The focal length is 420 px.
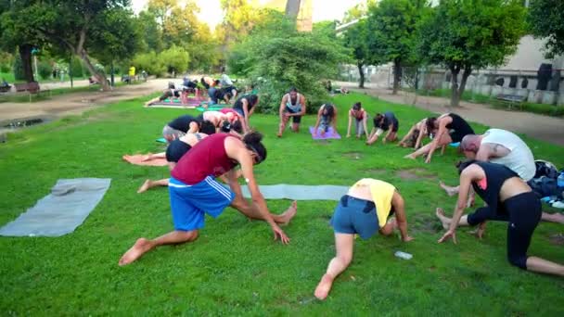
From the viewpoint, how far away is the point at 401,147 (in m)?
9.48

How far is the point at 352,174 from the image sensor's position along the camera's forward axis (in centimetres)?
715

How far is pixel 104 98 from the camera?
20.8m

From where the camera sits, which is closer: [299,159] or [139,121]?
[299,159]

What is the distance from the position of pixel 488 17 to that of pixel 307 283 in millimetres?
14978

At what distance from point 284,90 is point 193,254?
1186 cm

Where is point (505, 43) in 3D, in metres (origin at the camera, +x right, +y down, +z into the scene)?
(8.32, -4.31, 15.70)

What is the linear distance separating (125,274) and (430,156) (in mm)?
6284

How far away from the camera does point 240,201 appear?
461 centimetres

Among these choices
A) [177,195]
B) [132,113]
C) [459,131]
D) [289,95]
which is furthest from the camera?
[132,113]

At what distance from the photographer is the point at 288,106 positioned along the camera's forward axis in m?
11.3

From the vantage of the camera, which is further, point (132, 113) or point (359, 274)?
point (132, 113)

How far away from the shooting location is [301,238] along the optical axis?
448cm

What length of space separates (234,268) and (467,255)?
2.32 meters

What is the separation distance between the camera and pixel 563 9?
1034 cm

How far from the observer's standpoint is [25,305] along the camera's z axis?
319cm

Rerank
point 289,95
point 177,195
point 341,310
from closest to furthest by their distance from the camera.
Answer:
point 341,310 < point 177,195 < point 289,95

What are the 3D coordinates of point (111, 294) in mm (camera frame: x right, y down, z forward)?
(-1358, 1084, 3357)

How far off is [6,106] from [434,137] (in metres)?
16.2

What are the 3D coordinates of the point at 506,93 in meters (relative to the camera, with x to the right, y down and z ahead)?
(12.05, -3.52, 22.64)

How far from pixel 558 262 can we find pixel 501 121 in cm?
1133

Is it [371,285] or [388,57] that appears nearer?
[371,285]

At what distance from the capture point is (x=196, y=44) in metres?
51.7
